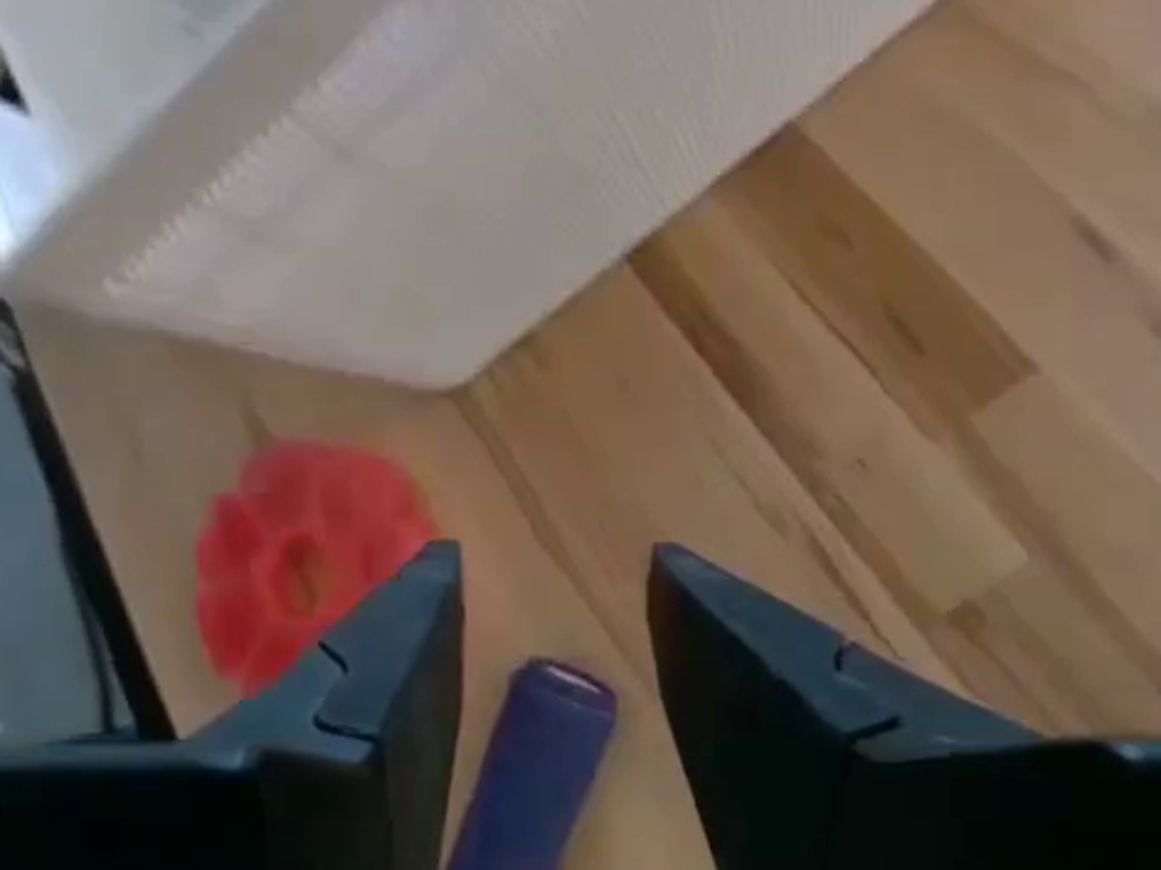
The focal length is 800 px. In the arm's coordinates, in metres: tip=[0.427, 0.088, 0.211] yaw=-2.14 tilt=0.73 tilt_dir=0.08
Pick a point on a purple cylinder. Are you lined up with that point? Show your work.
Purple cylinder: pixel (528, 743)
Going straight down, the gripper lands at: (797, 586)
Gap right in the image ≈ -0.097 m
Gap up in the image ≈ -0.058 m
Image right, in the arm's axes = (cos(yaw), sin(yaw)) = (cos(-2.14), sin(-2.14)) = (-0.539, -0.842)
Image up, in the arm's axes = (-sin(yaw), cos(yaw)) = (0.842, -0.539)
Move = gap right · image right + gap up · image up = -0.097 · (-0.539, -0.842) + (-0.058) · (0.842, -0.539) = (0.003, 0.113) m
Target = tip + move = (0.427, 0.088) + (0.003, 0.113) = (0.430, 0.201) m
Distance to move = √(0.003² + 0.113²) = 0.113 m
Lined up (within 0.02 m)? 0.113 ≥ 0.02, so no
